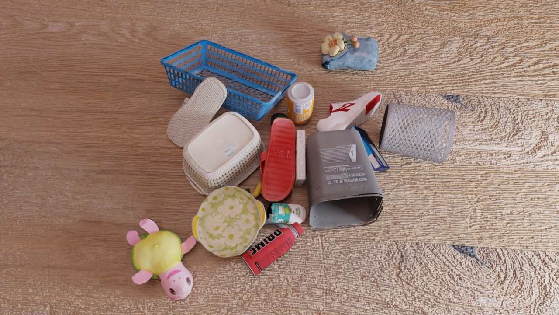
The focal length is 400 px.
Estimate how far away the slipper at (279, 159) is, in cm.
115.5
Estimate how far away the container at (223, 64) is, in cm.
125.4
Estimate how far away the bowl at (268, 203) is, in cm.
116.7
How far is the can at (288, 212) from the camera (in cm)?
111.3
